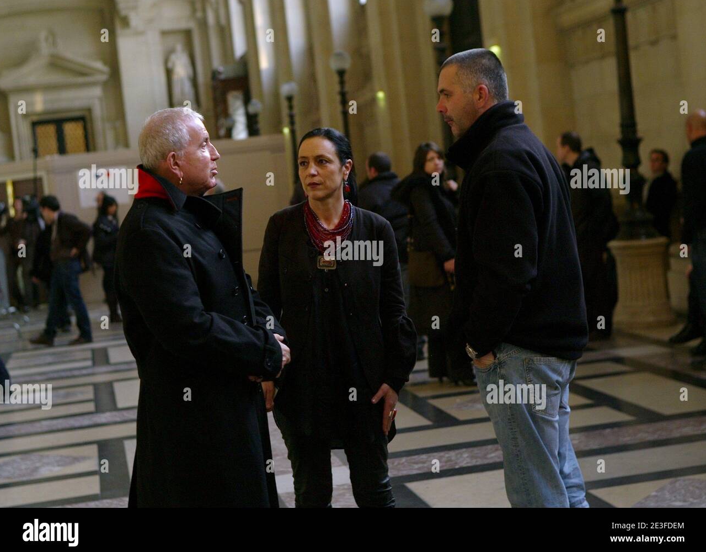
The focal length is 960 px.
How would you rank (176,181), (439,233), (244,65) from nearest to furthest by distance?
(176,181), (439,233), (244,65)

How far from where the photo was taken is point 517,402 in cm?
335

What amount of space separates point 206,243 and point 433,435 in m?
3.80

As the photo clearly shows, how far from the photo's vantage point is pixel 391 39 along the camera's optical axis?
1935 cm

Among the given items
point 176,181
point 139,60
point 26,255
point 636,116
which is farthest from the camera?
point 139,60

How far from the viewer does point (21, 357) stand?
515 inches

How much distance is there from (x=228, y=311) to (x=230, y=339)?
0.66ft

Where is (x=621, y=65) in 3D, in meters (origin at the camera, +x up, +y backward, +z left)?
(2.26, -10.38, -2.90)

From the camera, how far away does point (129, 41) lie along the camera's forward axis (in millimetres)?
43146

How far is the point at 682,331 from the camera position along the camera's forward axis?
28.9ft

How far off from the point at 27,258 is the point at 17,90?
25.2 m

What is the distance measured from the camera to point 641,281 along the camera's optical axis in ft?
33.8

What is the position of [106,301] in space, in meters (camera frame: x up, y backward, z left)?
(-0.46, -17.11, 4.38)

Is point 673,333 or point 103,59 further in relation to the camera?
point 103,59

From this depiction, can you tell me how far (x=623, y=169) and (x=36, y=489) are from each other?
8649 mm

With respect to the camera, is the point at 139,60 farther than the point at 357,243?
Yes

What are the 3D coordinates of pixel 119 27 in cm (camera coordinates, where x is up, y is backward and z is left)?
(1108, -4305, 1042)

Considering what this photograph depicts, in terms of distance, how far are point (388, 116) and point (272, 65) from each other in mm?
13415

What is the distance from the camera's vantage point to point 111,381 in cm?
1052

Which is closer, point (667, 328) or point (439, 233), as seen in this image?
point (439, 233)

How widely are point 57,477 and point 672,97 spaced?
8493 mm

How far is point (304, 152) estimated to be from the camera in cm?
374

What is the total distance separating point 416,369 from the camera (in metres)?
9.36
